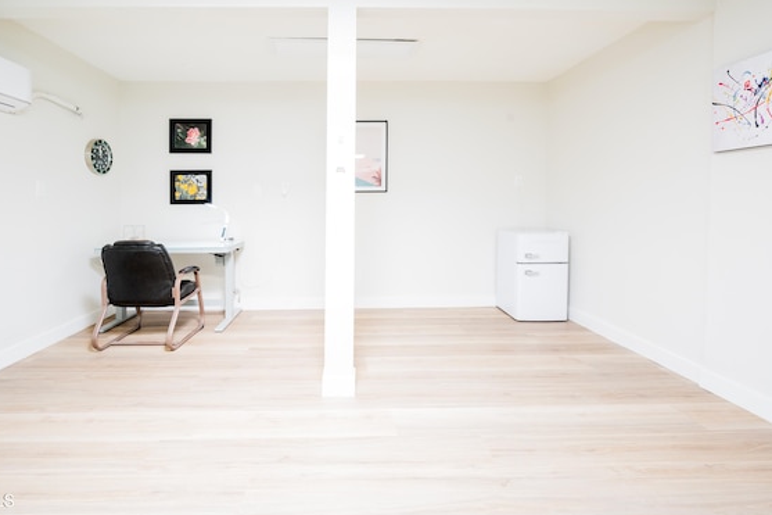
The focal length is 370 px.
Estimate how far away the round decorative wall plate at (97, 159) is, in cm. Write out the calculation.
Edges: (99, 138), (99, 175)
Actual size ≈ 34.5 cm
Apparent size = 175 − 138 = 37 px
Distance from the camera = focal length × actual size / apparent size = 370 × 34.5 / 37 = 345.0 cm
